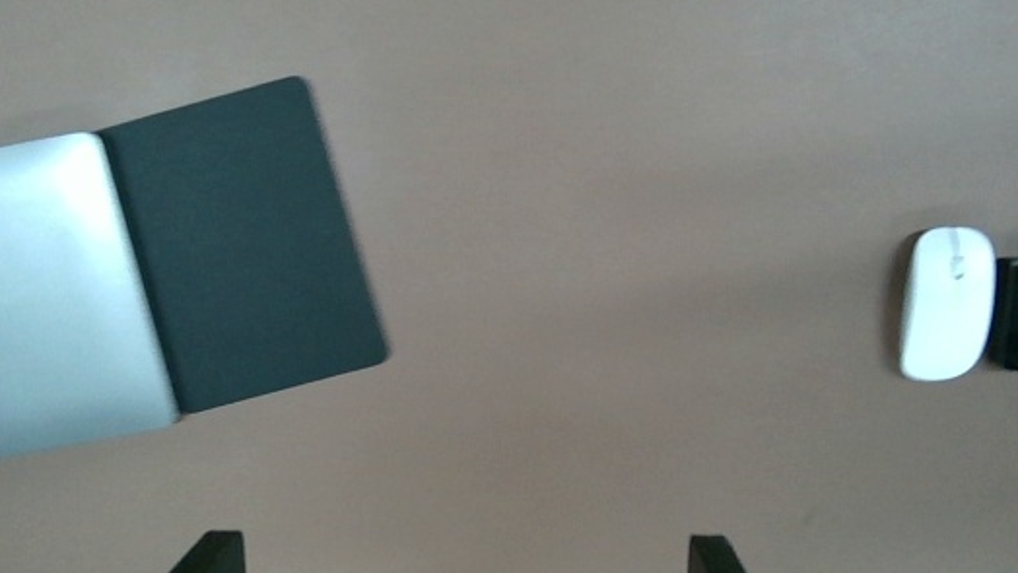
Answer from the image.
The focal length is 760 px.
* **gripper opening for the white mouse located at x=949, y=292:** 6.3cm
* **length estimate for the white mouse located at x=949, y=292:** 11.1cm
